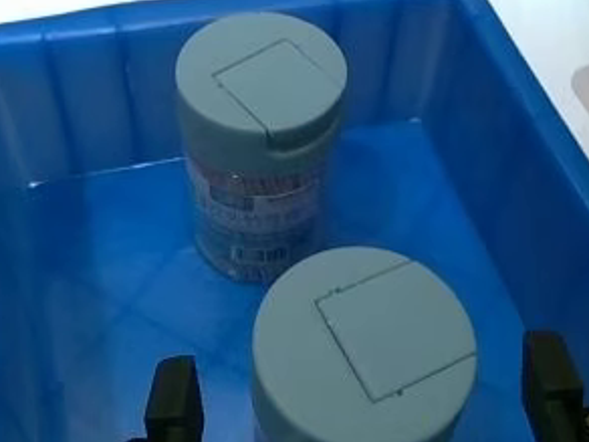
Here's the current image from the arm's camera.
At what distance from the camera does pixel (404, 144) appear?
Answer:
Approximately 12.0 inches.
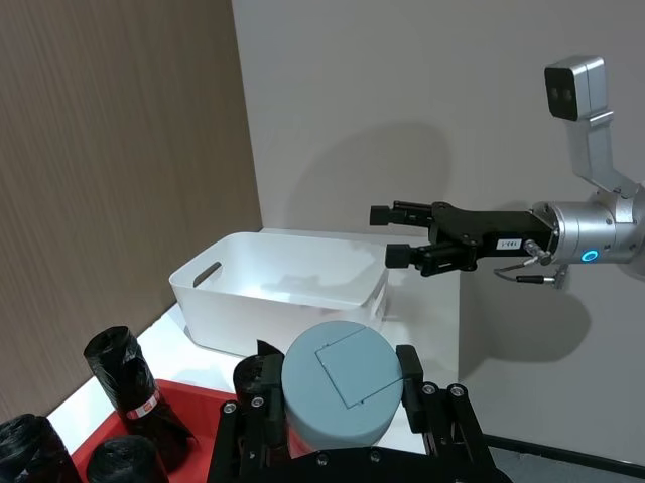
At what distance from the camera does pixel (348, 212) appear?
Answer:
Approximately 37.0 inches.
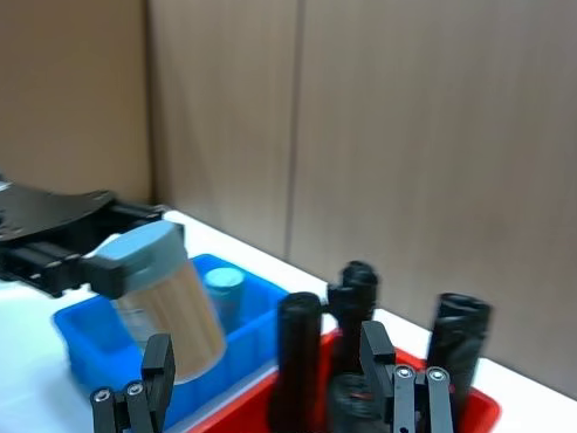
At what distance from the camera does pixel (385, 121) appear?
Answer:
Approximately 24.1 inches.
